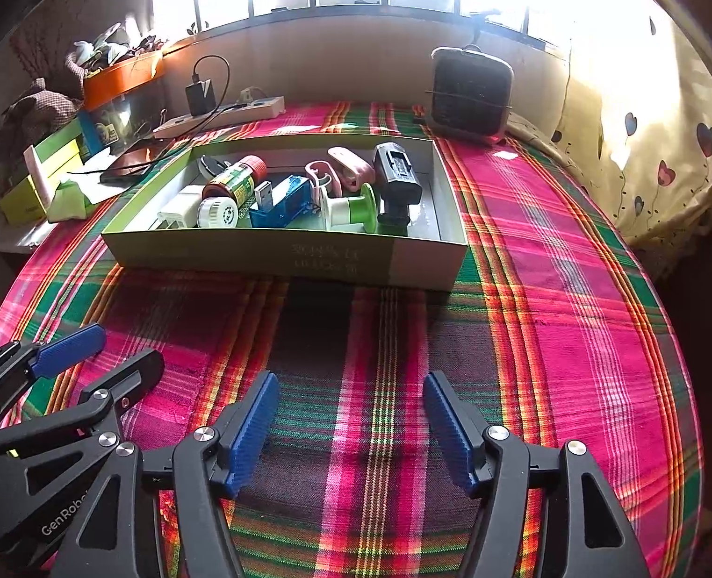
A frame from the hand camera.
Who's closer to the camera, pixel (139, 282) or pixel (470, 348)?

pixel (470, 348)

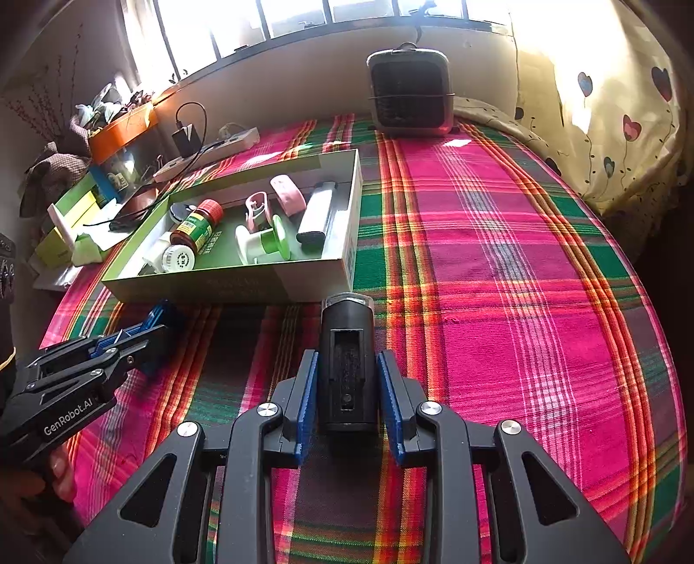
Who's closer to the camera, pixel (459, 280) or pixel (281, 447)?

pixel (281, 447)

